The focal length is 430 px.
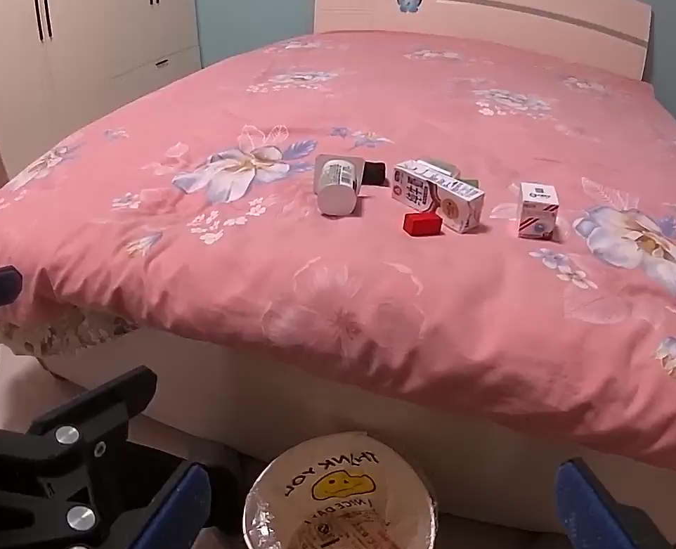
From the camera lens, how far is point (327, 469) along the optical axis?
1.983 ft

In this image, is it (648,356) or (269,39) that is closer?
(648,356)

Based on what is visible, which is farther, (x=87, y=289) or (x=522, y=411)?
(x=87, y=289)

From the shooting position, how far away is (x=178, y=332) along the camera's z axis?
1.475 ft

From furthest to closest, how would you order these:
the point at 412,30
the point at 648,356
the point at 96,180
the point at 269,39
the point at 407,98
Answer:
the point at 269,39 > the point at 412,30 > the point at 407,98 > the point at 96,180 > the point at 648,356

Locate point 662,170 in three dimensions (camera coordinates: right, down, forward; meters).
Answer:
(0.683, -0.261, 0.722)

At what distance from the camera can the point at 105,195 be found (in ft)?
2.077

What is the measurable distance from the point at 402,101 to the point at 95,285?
2.527 feet

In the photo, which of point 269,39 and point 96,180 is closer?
point 96,180

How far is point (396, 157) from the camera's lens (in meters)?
0.662

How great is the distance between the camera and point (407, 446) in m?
0.581

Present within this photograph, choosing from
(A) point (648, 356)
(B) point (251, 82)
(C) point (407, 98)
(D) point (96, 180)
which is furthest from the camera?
(B) point (251, 82)

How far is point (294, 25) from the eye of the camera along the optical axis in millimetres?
2290

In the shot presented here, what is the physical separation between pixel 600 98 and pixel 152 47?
234.4 centimetres

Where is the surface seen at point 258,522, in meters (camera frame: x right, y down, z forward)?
(-0.103, 0.292, 0.450)

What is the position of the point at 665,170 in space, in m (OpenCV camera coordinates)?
(0.700, -0.266, 0.727)

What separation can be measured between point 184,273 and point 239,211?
0.128 m

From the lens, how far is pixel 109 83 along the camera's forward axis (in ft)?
6.431

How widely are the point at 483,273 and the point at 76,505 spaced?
389mm

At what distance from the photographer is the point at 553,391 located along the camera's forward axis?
0.330m

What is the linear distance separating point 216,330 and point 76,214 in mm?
350

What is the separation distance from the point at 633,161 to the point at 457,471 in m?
0.727

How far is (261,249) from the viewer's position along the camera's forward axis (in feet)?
1.480
